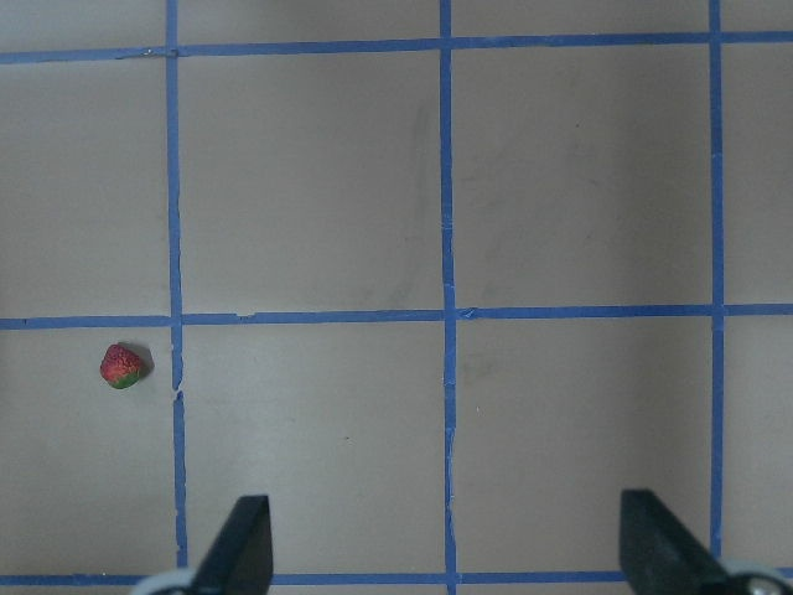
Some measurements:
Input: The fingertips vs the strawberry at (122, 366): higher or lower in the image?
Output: Lower.
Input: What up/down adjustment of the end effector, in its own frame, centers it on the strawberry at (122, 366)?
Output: 33 millimetres down.
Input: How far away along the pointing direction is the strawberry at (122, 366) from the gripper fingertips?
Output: 323 millimetres.
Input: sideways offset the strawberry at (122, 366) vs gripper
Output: 250 millimetres left.
